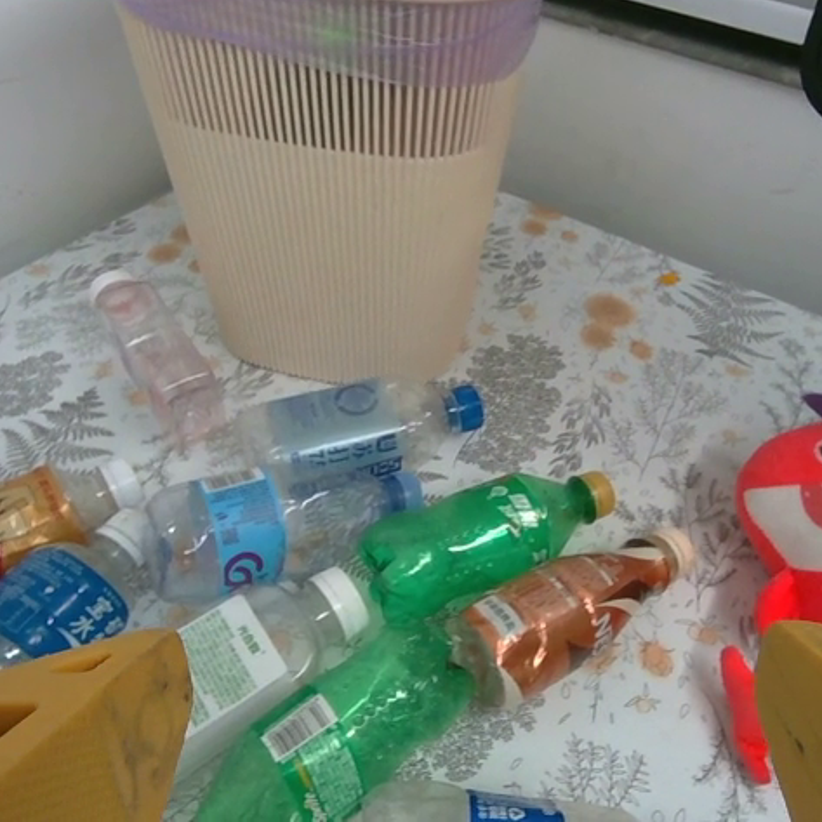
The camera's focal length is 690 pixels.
Query: Is my hand nearer to the yellowish cap located at (598, 483) or to the green bottle located at (449, 551)?
A) the yellowish cap
B) the green bottle
Result: B)
Query: For the blue-labelled bottle located at (374, 426), what's the left/right correction for the gripper?
A) 0.06 metres right
B) 0.06 metres left
Result: B)
